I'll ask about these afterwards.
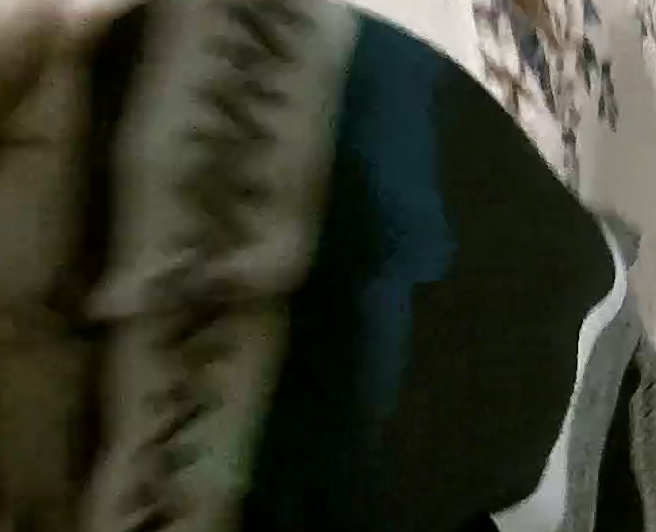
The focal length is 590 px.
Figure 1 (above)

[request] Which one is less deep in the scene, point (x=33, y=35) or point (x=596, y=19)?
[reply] point (x=33, y=35)
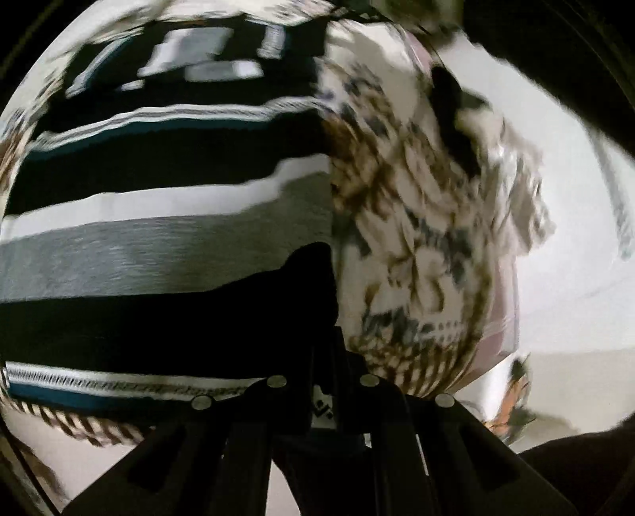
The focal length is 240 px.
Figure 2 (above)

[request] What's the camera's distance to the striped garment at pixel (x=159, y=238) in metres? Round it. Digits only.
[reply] 0.19
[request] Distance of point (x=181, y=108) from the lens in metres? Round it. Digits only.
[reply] 0.20
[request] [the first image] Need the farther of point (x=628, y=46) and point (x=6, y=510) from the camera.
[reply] point (x=628, y=46)
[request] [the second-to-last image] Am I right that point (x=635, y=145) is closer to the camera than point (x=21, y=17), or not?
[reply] no
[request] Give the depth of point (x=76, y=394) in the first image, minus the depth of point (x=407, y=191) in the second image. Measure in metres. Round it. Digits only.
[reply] -0.19
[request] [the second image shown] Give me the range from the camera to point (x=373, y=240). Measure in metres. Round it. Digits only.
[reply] 0.28
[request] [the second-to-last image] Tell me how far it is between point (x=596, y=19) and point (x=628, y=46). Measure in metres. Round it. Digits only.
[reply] 0.07
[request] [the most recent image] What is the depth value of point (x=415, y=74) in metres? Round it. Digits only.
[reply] 0.35
